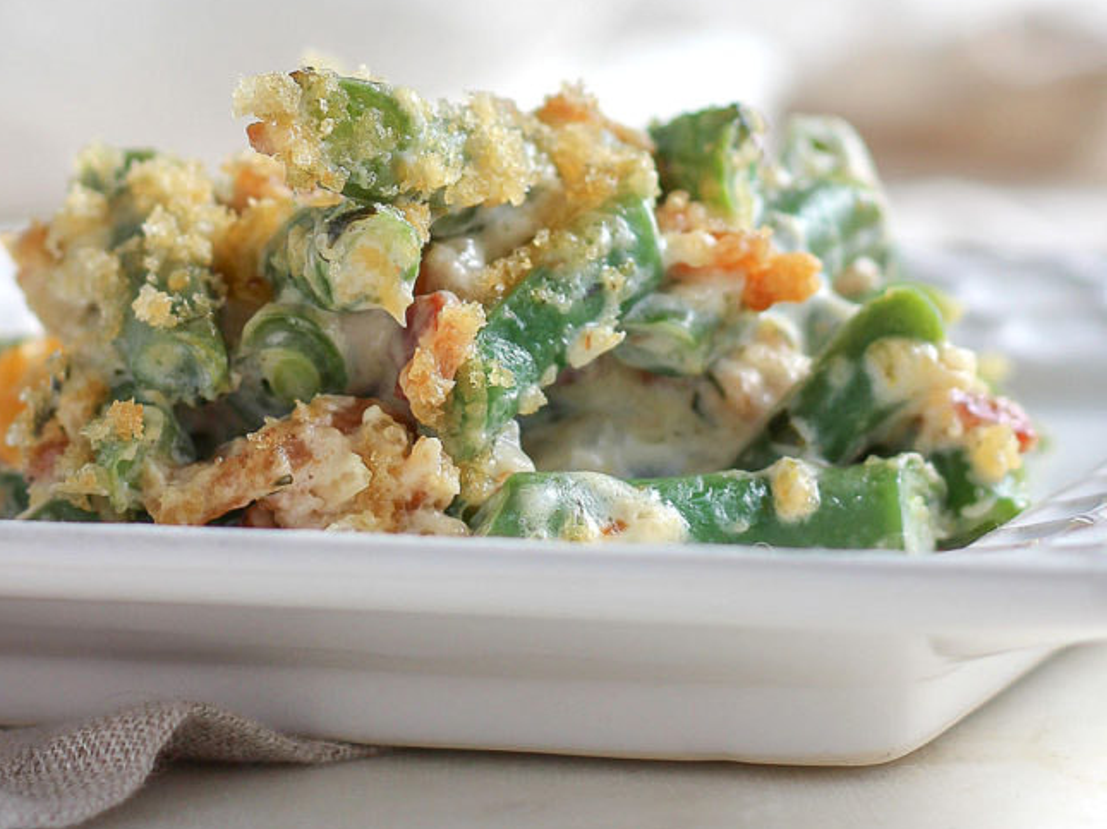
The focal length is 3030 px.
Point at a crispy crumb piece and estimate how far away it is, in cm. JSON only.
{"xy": [318, 474], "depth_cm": 26.0}
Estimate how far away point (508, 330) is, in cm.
26.8
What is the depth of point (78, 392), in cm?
27.8
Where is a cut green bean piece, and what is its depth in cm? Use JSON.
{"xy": [731, 507], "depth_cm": 26.4}
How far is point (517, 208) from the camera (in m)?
0.280
